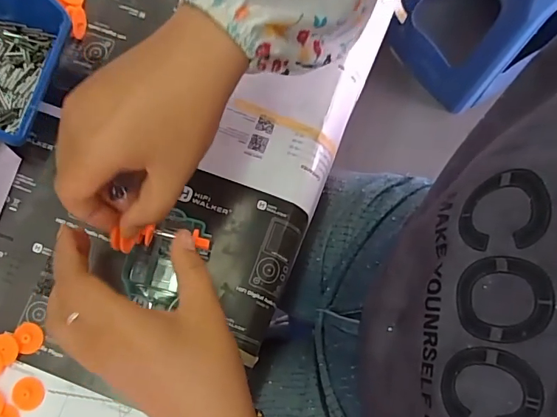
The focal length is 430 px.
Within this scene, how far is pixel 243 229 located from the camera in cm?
32.7

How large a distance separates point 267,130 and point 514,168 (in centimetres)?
18.5

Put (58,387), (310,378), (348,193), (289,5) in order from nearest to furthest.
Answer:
(289,5), (58,387), (310,378), (348,193)

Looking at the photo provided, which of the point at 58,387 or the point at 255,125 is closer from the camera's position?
the point at 58,387

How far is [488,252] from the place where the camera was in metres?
0.21

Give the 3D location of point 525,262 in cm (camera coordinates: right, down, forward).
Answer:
(10.3, 2.5, 20.2)

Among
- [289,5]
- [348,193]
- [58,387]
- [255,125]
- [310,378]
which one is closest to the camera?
[289,5]

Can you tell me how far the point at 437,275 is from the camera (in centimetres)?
23.3

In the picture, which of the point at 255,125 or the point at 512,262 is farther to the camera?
the point at 255,125

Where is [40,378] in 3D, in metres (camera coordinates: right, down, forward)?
(-0.169, 0.121, 0.270)

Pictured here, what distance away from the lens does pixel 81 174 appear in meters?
0.21

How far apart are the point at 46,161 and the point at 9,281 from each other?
0.10 m

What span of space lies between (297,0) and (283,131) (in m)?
0.12

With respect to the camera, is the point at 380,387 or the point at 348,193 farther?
the point at 348,193

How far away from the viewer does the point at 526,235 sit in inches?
7.96

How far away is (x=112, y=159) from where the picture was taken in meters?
0.21

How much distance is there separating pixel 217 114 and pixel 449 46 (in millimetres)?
1037

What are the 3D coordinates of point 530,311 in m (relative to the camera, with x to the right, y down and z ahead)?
(0.104, 0.045, 0.197)

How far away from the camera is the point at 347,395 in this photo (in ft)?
1.31

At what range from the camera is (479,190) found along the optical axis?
0.22 metres

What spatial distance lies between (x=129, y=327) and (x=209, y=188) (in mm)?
149

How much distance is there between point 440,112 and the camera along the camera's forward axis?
1199mm

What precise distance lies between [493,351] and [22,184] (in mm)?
321
